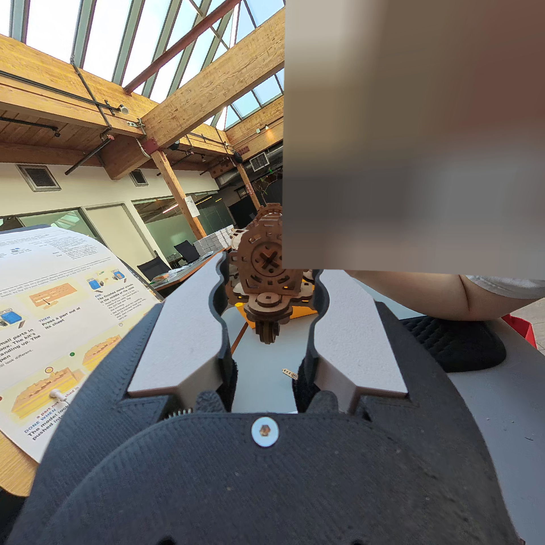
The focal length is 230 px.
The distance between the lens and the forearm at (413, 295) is 15 inches.
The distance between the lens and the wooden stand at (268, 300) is 6 inches.
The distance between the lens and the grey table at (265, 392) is 18 inches.
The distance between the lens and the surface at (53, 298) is 15 inches.
